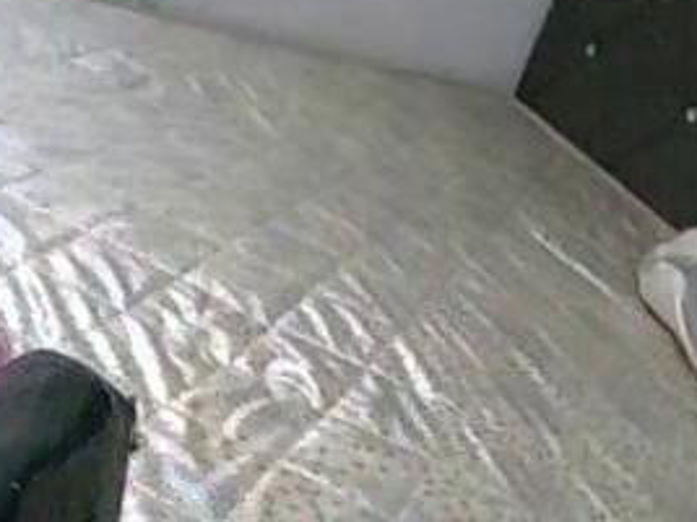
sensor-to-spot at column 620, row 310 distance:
1248mm
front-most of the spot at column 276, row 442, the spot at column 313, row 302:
the spot at column 276, row 442
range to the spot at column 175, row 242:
1008mm
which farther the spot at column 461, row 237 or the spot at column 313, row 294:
the spot at column 461, row 237
